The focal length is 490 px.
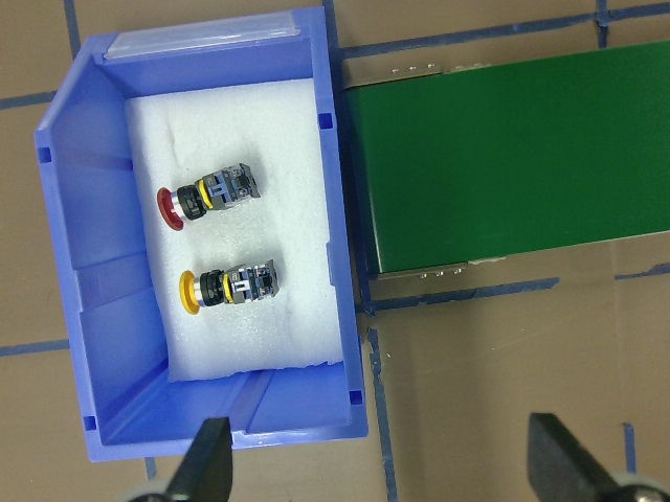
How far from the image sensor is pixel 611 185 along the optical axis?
382mm

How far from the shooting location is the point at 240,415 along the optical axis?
368 mm

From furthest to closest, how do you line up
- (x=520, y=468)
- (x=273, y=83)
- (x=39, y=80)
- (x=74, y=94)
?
(x=520, y=468), (x=39, y=80), (x=273, y=83), (x=74, y=94)

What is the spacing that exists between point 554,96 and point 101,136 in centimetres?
35.9

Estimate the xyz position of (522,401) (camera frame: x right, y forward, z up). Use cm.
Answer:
(18.2, 47.9, -14.6)

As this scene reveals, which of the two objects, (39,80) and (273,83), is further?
(39,80)

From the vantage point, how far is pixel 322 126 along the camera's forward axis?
0.319m

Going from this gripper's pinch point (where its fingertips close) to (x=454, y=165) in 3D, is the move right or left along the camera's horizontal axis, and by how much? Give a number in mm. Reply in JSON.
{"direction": "right", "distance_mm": 80}

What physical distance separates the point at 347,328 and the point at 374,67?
0.251 m

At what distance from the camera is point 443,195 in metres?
0.385

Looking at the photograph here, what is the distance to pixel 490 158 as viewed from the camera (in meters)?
0.382

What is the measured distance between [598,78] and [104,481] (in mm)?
588

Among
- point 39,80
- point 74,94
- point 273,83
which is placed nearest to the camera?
point 74,94

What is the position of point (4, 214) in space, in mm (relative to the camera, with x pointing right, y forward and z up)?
(-321, 467, 37)

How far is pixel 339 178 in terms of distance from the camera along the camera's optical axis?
321 mm

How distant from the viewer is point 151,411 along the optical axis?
15.48 inches

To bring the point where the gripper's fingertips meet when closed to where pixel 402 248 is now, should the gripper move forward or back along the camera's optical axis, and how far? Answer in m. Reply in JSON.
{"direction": "forward", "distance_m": 0.230}

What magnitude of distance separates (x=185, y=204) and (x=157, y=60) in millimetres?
117

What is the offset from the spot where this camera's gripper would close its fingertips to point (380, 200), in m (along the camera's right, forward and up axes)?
(0.022, 0.226, 0.099)

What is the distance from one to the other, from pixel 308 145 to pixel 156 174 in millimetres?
138

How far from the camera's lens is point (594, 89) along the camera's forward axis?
376 millimetres

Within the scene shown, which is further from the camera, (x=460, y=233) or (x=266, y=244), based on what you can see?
(x=266, y=244)

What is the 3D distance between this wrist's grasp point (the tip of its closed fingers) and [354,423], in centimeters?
18.9

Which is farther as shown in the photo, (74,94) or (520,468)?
(520,468)

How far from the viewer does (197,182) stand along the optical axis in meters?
0.394

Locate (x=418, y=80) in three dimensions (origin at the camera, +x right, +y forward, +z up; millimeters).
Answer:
(62, 377, 135)

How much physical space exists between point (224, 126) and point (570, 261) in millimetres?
345
